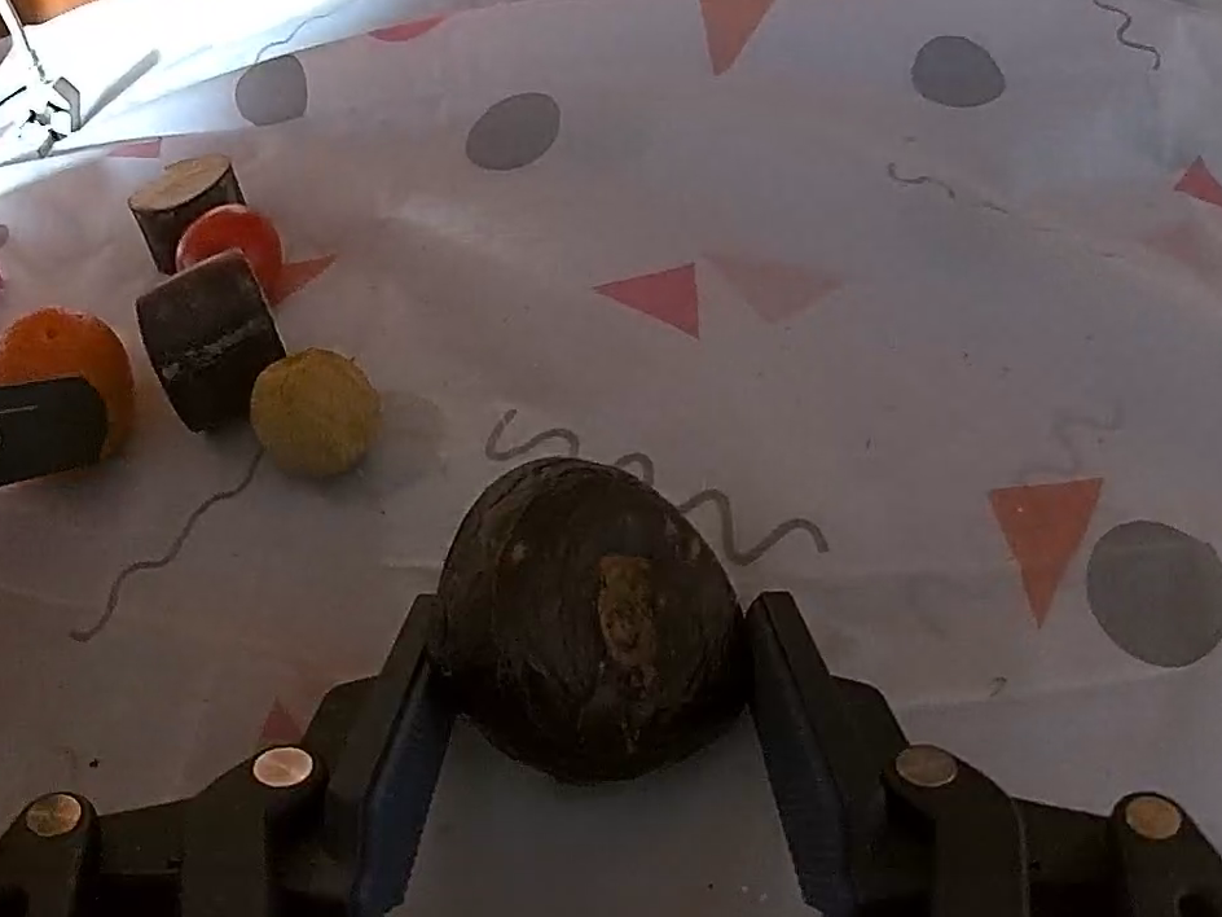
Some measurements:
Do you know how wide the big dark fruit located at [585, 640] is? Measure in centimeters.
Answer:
4.7 centimetres
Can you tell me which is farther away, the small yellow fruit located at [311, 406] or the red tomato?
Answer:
the red tomato
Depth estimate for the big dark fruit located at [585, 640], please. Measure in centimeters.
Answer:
10.1 centimetres
